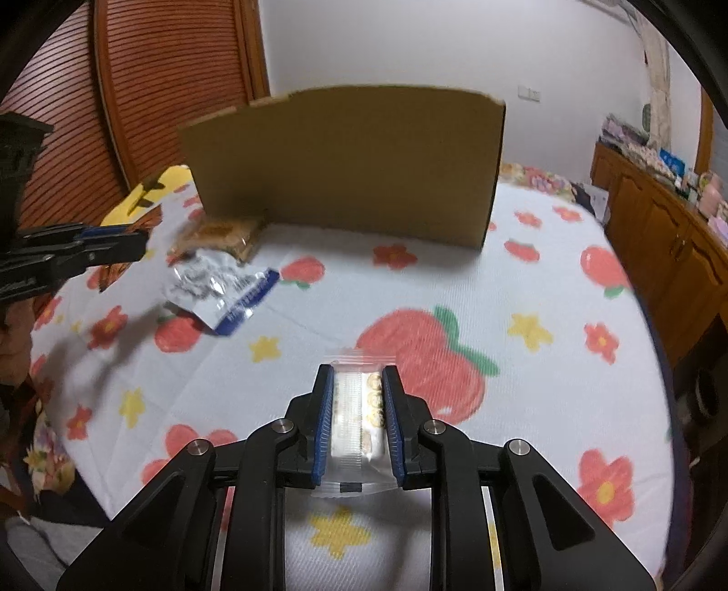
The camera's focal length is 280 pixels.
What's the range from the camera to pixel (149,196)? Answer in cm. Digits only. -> 58.4
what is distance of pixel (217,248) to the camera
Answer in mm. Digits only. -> 218
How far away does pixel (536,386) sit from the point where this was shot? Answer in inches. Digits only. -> 5.0
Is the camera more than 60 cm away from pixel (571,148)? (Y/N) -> Y
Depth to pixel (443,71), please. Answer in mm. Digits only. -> 1329
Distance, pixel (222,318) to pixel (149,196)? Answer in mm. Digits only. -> 707
